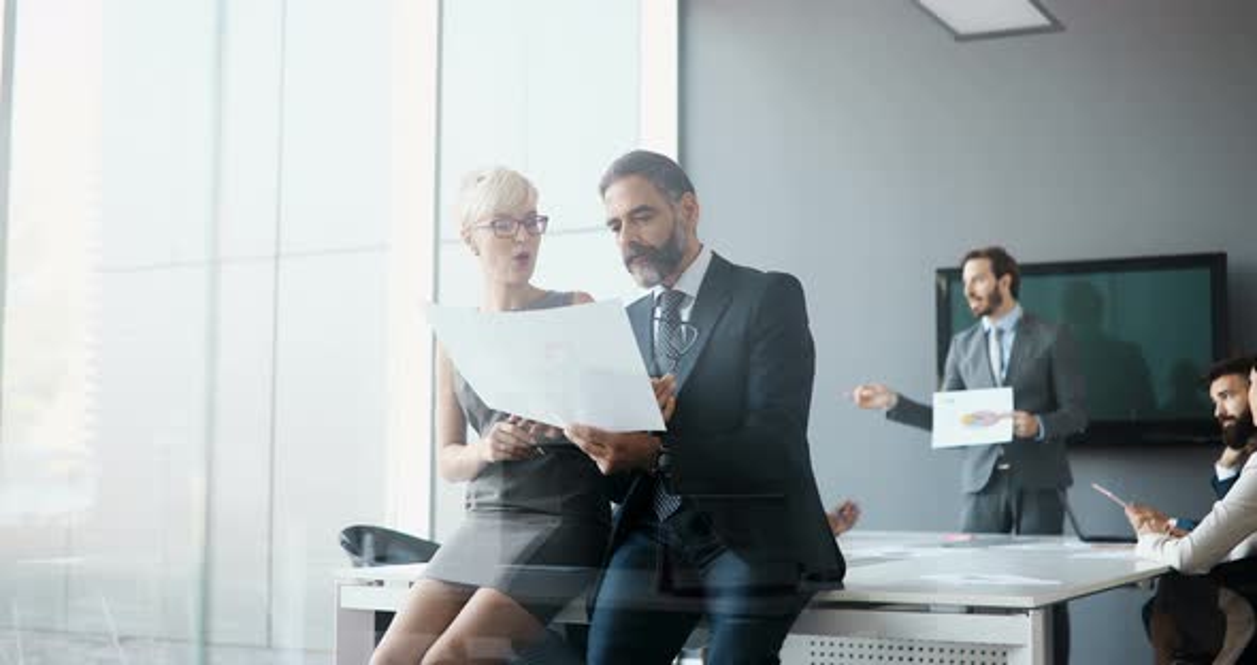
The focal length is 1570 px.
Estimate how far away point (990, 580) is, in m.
2.208
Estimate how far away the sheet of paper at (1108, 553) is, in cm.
308.6
